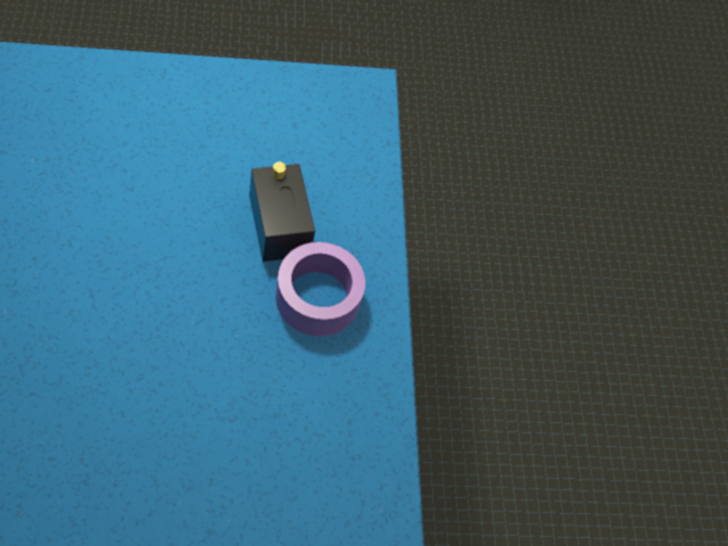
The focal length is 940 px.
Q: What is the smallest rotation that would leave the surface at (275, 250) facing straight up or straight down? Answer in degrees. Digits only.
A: 90
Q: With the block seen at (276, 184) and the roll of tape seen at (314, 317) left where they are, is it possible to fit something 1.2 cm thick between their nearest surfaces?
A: no
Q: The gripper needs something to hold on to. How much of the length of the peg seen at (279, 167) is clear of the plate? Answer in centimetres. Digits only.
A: 1.5
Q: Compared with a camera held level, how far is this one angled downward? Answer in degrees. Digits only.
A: 59
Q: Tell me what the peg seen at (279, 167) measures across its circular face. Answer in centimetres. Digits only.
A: 1.6
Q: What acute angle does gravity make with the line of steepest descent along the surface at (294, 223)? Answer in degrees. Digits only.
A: 90
